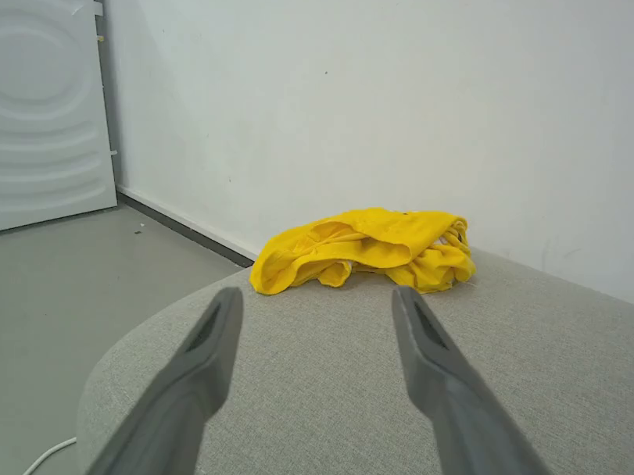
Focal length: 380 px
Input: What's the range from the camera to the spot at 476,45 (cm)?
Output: 63.4
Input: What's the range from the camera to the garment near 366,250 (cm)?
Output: 43.1
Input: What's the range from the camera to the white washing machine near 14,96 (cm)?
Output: 114.4
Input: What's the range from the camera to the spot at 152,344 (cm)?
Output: 35.7
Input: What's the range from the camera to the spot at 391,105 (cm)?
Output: 76.4
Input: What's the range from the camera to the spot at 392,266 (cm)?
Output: 41.1
